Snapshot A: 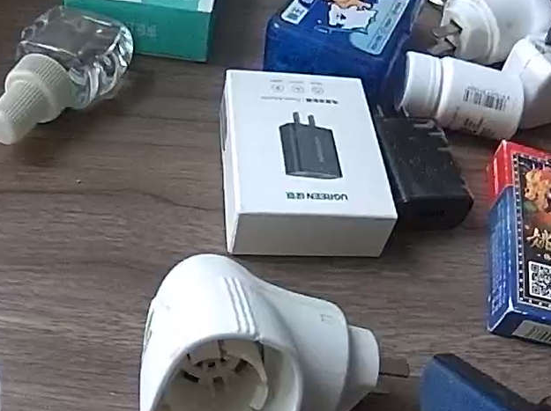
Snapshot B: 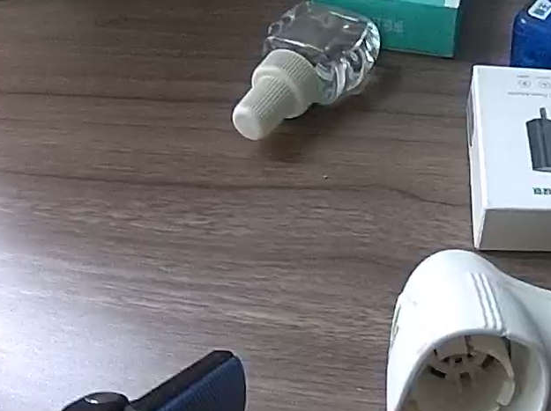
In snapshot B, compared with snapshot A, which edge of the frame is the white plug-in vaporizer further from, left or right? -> Left.
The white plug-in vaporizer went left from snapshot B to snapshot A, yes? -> Yes.
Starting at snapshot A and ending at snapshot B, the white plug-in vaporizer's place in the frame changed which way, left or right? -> Right.
